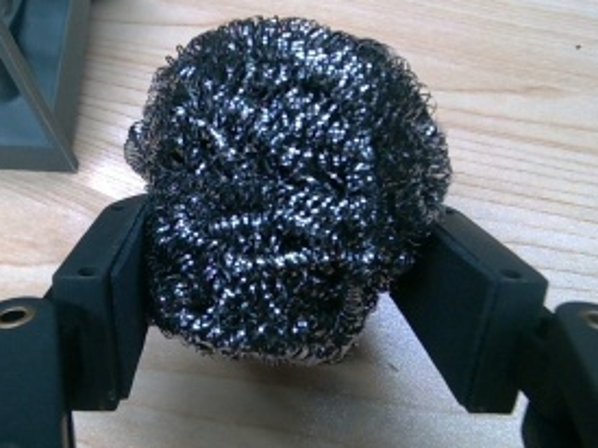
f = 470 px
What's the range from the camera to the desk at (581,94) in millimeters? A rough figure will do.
About 165 mm
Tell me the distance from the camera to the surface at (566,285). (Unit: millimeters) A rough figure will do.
About 134 mm
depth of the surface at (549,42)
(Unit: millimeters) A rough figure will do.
About 175 mm
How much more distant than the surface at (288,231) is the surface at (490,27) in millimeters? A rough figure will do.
About 105 mm
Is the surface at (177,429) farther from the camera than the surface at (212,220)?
Yes
